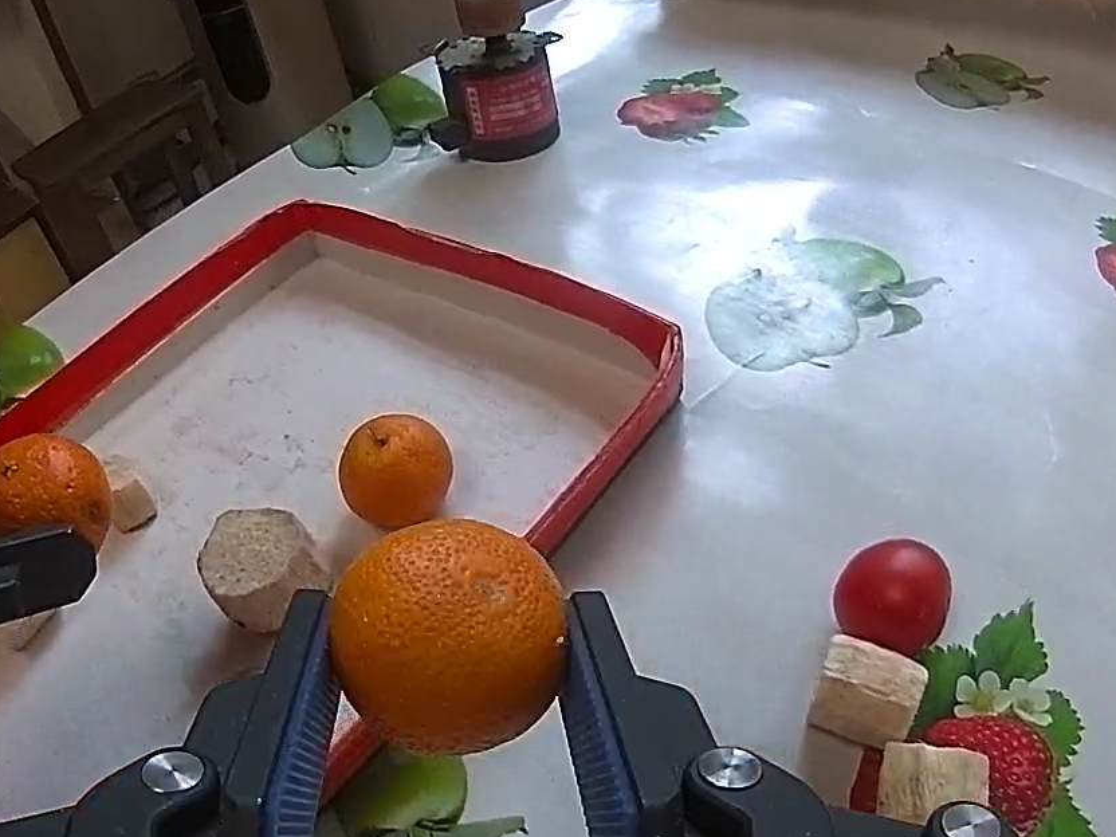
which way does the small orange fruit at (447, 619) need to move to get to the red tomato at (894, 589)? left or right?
right

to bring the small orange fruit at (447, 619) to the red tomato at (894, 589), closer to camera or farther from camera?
farther

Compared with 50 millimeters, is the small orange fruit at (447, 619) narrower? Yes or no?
yes

